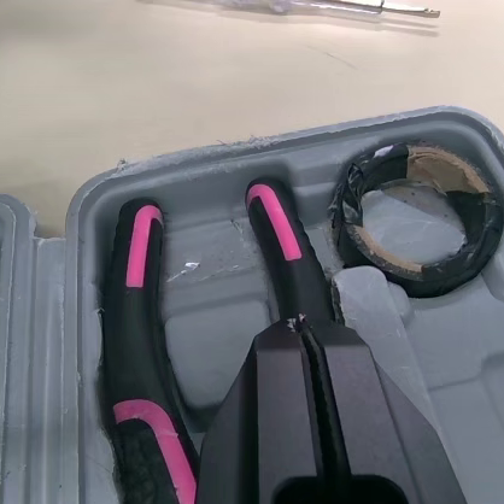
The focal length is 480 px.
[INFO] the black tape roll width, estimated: 4.4 centimeters
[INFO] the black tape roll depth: 13.0 centimeters
